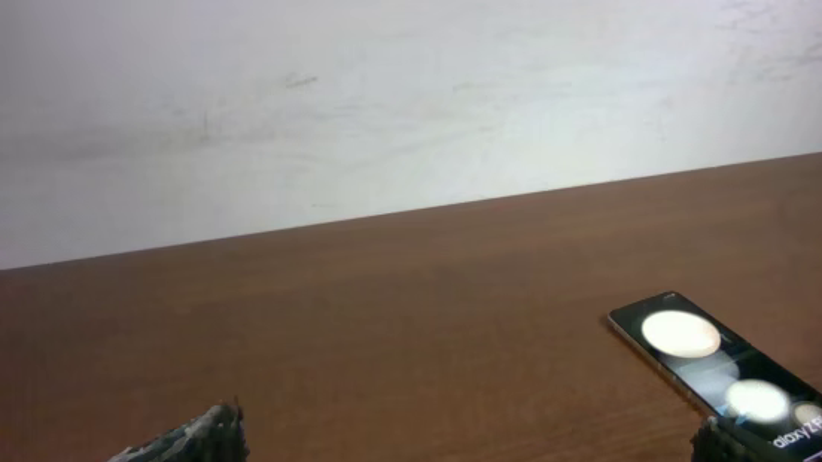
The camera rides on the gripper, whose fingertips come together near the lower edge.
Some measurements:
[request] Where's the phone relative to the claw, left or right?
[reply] Pretty sure it's right.
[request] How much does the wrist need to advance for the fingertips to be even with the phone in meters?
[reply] 0.186 m.
